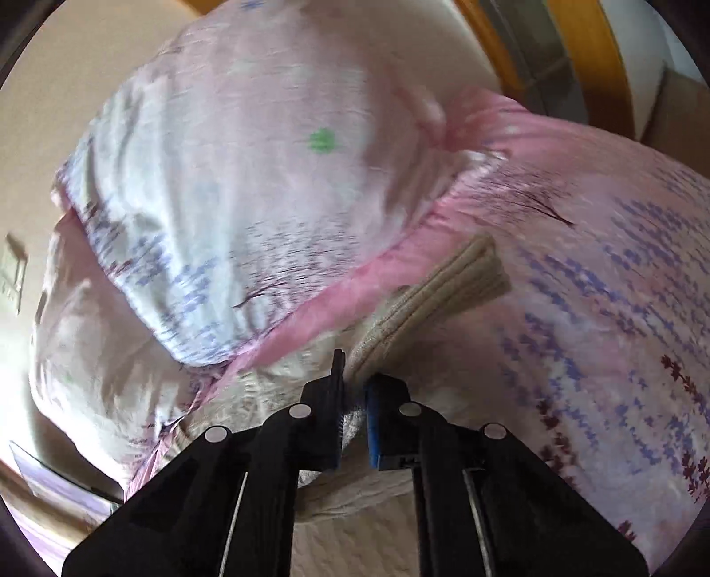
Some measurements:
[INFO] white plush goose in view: NO
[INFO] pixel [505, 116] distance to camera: 11.6 in
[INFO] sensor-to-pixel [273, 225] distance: 8.9 in
